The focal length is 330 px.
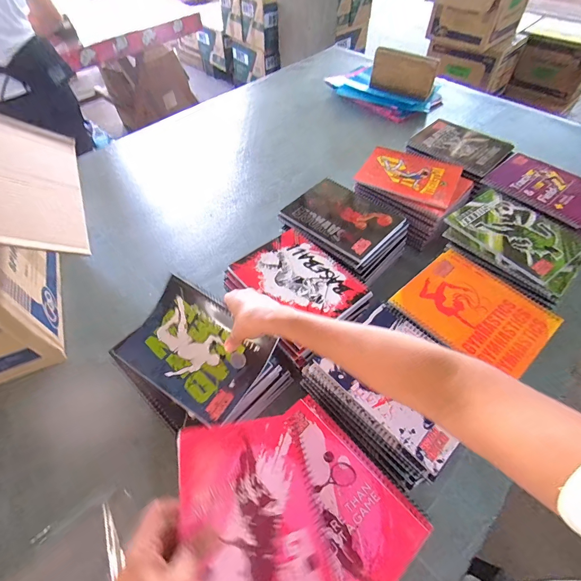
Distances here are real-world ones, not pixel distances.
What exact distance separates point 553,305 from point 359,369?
1.370 feet

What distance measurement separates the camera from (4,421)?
0.54 meters

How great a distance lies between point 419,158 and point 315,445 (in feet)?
2.14

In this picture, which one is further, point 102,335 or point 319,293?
point 102,335

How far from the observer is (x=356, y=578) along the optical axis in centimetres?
33.7

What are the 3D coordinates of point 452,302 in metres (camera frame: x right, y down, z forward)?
(0.251, 0.019, 0.515)

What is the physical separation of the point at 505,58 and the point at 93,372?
2729 millimetres

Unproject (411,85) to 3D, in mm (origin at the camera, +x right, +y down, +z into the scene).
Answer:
(398, -673, 1092)

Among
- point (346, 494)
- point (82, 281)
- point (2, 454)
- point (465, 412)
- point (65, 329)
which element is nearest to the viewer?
point (465, 412)

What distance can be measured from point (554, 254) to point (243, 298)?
0.54 meters

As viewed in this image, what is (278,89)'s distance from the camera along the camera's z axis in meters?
1.49

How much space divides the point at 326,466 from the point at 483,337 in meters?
0.29

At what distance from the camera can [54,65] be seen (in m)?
1.36

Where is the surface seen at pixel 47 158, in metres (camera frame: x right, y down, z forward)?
(-0.417, -0.227, 0.571)

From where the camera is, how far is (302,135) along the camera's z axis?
111.4 cm

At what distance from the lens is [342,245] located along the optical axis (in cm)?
60.1

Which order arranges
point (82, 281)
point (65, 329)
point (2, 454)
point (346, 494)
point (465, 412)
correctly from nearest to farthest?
point (465, 412) < point (346, 494) < point (2, 454) < point (65, 329) < point (82, 281)

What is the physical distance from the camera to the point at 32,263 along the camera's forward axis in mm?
582

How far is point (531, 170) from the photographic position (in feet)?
2.29

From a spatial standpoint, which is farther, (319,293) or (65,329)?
(65,329)

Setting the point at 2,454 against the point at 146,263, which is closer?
the point at 2,454

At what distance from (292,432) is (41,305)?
470 mm

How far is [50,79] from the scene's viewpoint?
1390 mm
